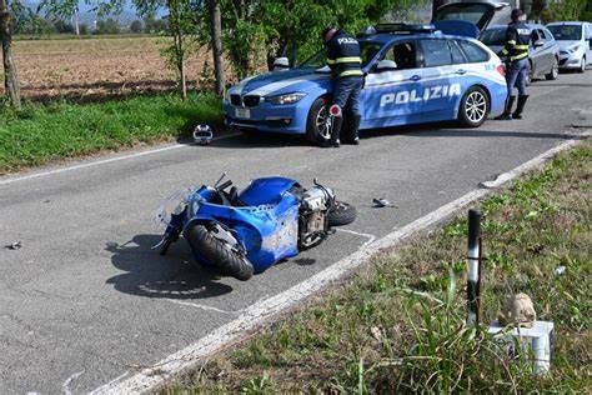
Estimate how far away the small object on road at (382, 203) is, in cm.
779.1
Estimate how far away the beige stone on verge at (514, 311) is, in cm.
390.2
